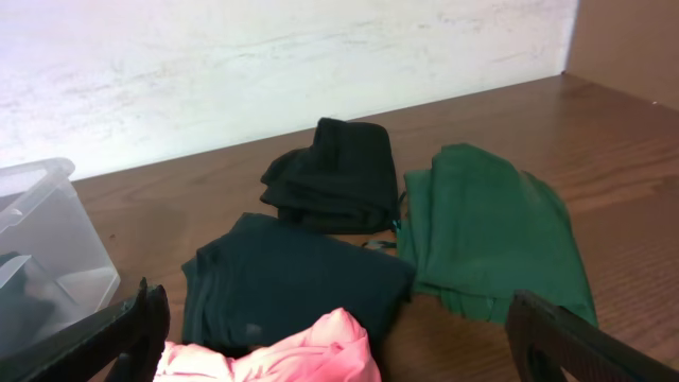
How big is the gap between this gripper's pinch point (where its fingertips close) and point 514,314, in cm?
4.8

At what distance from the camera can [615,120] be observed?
47.5 cm

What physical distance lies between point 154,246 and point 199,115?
264 millimetres

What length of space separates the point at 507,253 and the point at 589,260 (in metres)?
0.096

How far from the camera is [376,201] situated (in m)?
0.336

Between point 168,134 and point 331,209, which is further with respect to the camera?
point 168,134

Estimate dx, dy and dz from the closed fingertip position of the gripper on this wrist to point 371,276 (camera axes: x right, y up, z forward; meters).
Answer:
(0.028, -0.034, 0.179)

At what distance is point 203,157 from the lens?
594 millimetres

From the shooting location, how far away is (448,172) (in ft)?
0.973

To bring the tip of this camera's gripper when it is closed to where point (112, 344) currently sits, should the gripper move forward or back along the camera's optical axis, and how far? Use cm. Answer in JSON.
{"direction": "back", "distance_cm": 2.1}

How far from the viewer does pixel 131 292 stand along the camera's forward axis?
13.77 inches

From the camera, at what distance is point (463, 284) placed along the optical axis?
254 millimetres

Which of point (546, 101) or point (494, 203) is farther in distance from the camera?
point (546, 101)

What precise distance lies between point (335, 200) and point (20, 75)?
1.749 feet

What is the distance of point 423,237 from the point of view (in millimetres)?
284

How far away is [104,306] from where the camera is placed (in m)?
0.337

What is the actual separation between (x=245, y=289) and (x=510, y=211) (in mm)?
229

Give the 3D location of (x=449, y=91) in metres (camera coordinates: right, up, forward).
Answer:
(0.209, 0.181, 0.637)

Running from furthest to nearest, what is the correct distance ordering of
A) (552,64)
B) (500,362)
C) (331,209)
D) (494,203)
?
(552,64) > (331,209) > (494,203) > (500,362)

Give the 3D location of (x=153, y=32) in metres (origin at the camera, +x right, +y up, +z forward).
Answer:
(-0.275, 0.236, 0.512)

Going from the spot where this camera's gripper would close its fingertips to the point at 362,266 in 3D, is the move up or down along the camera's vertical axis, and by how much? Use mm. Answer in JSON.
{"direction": "down", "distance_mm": 28}

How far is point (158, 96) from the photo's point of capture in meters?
0.559

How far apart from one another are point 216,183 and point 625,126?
573 mm

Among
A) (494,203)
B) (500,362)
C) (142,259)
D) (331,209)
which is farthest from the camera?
(142,259)

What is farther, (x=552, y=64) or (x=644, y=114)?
(x=552, y=64)

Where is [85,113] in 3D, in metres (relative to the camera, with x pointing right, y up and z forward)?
(-0.408, 0.124, 0.553)

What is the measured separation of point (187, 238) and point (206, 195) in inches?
3.46
